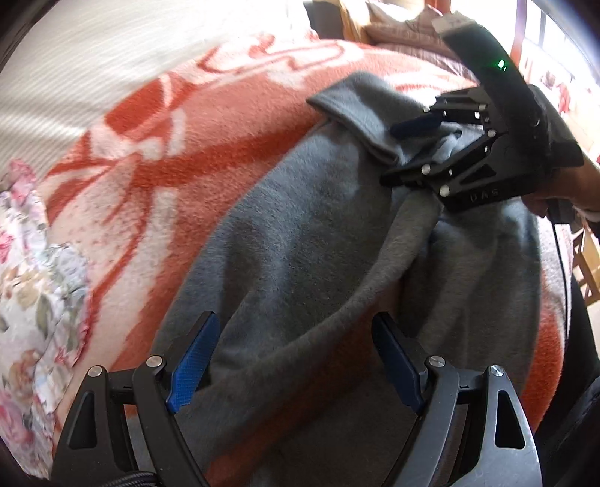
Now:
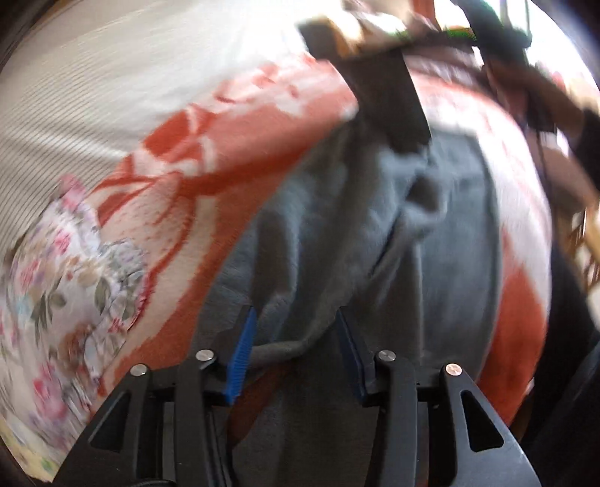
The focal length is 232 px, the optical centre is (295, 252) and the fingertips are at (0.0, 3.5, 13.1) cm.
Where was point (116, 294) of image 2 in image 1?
[60, 315]
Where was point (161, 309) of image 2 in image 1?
[106, 346]
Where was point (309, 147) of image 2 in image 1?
[307, 125]
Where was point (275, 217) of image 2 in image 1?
[252, 221]
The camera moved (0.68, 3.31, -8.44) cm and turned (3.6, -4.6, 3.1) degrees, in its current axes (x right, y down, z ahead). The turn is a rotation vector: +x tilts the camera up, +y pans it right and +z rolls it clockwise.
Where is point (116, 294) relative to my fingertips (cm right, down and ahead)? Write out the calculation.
Same point in image 1: (60, 315)
Lens distortion: too large to triangulate
Depth ≈ 23.7 cm
Right of the camera ≈ -23.7 cm
Down from the camera ≈ 5.5 cm
Offset = (right, down, depth) - fingertips = (-23.7, 5.5, 23.7) - (0.0, 3.5, 13.1) = (-23.7, 2.0, 10.6) cm
Between the fingers? no
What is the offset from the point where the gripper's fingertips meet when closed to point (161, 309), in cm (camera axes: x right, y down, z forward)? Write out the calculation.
Same point in image 1: (106, 346)
Lens distortion: too large to triangulate
Depth ≈ 22.9 cm
Right of the camera ≈ -15.4 cm
Down from the camera ≈ 6.5 cm
Offset = (right, down, depth) - fingertips = (-15.4, 6.5, 22.9) - (0.0, 3.5, 13.1) = (-15.4, 3.0, 9.8) cm
Between the fingers? no
